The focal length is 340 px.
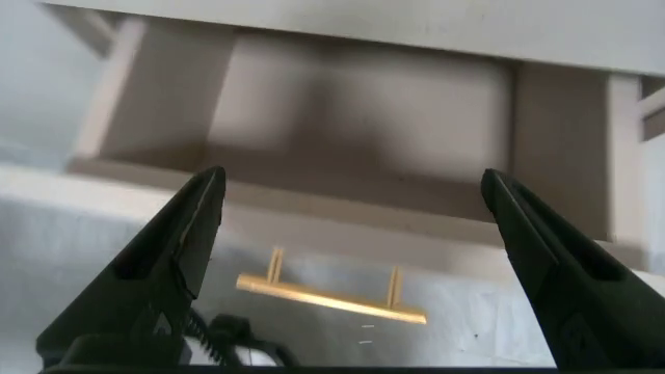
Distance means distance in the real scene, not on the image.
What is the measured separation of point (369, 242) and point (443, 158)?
17.1cm

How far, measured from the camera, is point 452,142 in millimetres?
327

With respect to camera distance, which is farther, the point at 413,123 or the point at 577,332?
the point at 413,123

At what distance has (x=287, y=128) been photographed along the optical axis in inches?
13.61

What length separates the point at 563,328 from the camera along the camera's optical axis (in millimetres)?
81

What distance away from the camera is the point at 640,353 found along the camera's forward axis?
0.062 meters

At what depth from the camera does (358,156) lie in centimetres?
33.4

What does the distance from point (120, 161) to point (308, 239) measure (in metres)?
0.143

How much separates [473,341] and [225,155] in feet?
0.947

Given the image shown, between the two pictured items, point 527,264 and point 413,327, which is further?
point 413,327

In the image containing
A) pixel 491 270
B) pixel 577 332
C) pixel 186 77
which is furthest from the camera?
pixel 186 77

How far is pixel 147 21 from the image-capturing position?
0.235 m

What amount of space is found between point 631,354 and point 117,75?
0.274 meters

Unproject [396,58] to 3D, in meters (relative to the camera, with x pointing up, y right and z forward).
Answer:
(0.129, 0.066, 0.346)

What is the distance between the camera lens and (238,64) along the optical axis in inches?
14.12

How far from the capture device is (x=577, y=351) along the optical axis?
7.7cm

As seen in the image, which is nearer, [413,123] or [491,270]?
[491,270]

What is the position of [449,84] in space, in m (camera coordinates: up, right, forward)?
(0.099, 0.116, 0.334)

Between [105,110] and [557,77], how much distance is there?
327 millimetres

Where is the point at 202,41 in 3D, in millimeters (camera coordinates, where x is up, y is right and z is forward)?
(128, -115, 301)

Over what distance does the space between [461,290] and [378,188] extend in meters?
0.117

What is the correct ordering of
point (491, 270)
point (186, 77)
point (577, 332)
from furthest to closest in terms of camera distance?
point (186, 77) > point (491, 270) > point (577, 332)

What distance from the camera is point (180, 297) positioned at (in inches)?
3.41
